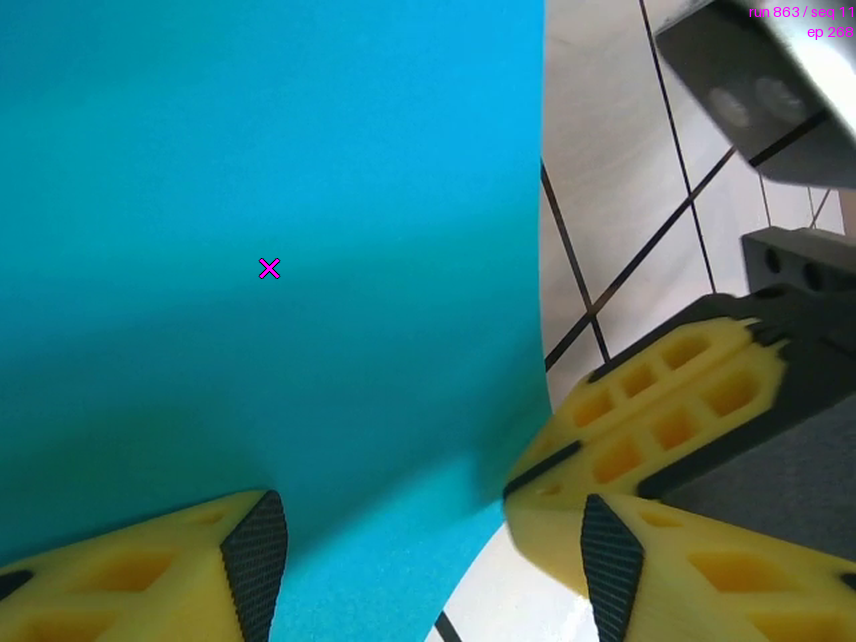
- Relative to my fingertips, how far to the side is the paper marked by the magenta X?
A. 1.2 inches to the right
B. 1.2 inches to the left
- B.
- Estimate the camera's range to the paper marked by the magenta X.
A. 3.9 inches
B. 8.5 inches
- A.
